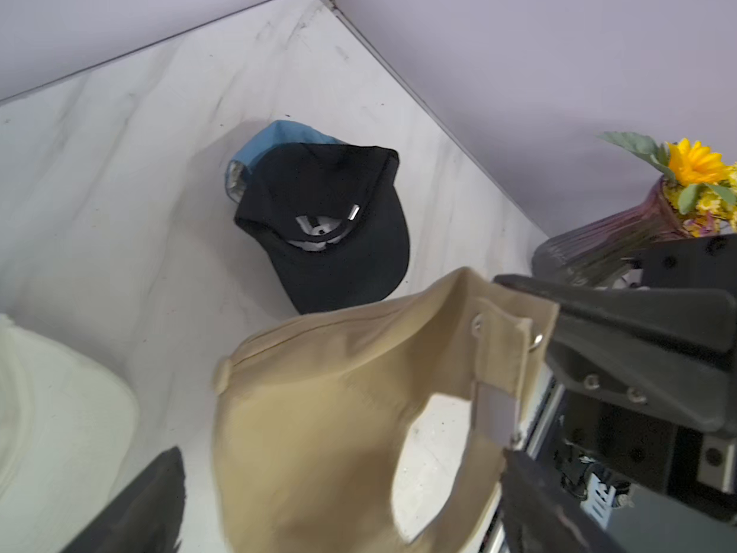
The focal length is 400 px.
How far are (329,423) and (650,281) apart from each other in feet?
0.553

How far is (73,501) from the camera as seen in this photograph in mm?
325

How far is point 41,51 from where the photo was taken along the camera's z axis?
42.0cm

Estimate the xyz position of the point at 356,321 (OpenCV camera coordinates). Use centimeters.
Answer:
(-0.6, 1.8, 17.8)

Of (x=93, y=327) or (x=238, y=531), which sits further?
(x=93, y=327)

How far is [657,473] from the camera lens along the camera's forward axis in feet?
0.566

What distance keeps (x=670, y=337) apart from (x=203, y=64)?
0.601m

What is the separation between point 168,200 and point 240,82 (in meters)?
0.213

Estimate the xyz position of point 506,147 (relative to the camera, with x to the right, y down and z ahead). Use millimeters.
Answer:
(253, -225, 739)

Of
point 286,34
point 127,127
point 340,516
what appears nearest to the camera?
point 340,516

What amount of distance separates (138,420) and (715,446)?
1.361ft

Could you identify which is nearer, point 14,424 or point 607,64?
point 14,424

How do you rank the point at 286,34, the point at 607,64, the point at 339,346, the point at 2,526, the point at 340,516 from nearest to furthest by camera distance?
the point at 339,346 → the point at 340,516 → the point at 2,526 → the point at 607,64 → the point at 286,34

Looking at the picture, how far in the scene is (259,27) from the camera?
0.608m

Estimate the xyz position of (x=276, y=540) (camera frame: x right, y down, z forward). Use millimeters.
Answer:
(-49, 129, 216)

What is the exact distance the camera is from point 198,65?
1.757ft

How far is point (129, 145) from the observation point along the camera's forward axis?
1.498 feet

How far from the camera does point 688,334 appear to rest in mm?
153

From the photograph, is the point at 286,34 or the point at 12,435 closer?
the point at 12,435

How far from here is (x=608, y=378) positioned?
17.8 cm

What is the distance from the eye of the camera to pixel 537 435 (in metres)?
0.566

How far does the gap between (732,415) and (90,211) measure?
51.8cm

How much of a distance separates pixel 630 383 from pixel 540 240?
0.602 meters
